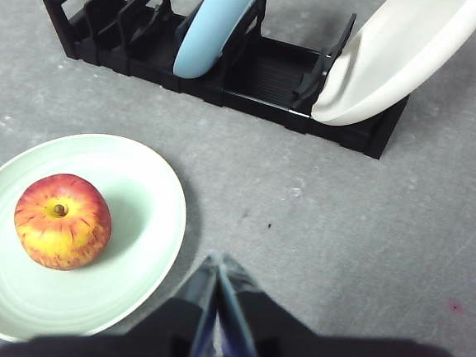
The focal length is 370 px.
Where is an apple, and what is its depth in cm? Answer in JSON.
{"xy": [62, 220], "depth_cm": 27.2}
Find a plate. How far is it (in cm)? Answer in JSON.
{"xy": [142, 209], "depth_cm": 35.1}
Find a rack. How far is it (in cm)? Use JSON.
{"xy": [270, 81], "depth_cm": 43.8}
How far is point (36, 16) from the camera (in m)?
0.529
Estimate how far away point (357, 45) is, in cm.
42.4
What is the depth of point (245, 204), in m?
0.353
